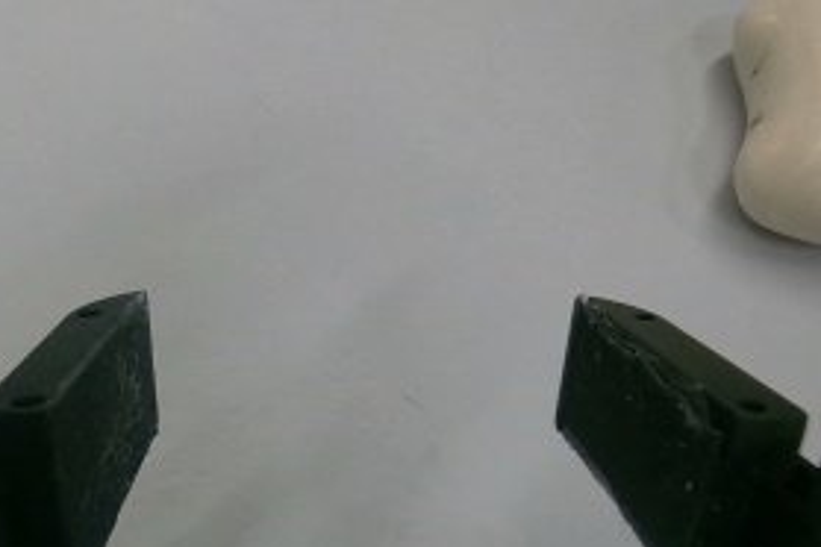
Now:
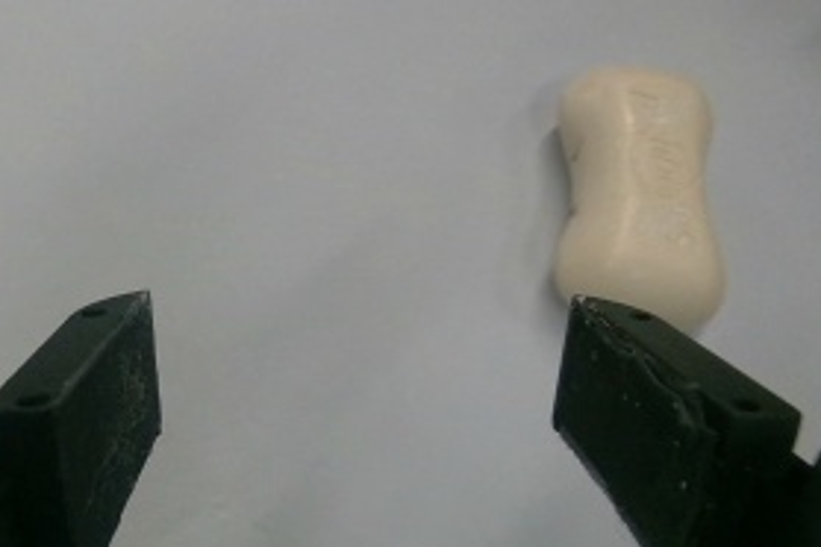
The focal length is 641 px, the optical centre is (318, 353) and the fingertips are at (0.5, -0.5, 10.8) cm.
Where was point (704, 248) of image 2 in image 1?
out of view
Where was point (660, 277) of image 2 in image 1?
out of view
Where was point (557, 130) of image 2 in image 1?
[728, 55]
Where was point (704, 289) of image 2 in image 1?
out of view
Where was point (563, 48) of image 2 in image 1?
out of view
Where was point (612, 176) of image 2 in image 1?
[810, 79]
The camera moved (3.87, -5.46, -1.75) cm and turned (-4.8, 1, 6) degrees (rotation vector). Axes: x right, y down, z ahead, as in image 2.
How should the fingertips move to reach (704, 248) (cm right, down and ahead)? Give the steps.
Same point in image 1: out of view, so can't triangulate
Estimated depth: about 18.6 cm
Right of the camera = (x - centre x) * depth / focal length = (704 - 318) * 18.6 / 641 = 11.2 cm
Down from the camera = (y - centre y) * depth / focal length = (248 - 353) * 18.6 / 641 = -3.0 cm
From the fingertips = (right, down, depth) - fingertips = (11.2, -3.0, 18.6) - (0.5, -0.5, 10.8) = (10.7, -2.5, 7.8) cm
Between the fingers? no
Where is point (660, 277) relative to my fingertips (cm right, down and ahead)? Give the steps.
Same point in image 1: out of view, so can't triangulate
Estimated depth: about 18.5 cm
Right of the camera = (x - centre x) * depth / focal length = (660 - 318) * 18.5 / 641 = 9.9 cm
Down from the camera = (y - centre y) * depth / focal length = (277 - 353) * 18.5 / 641 = -2.2 cm
From the fingertips = (right, down, depth) - fingertips = (9.9, -2.2, 18.5) - (0.5, -0.5, 10.8) = (9.4, -1.7, 7.7) cm
Between the fingers? no
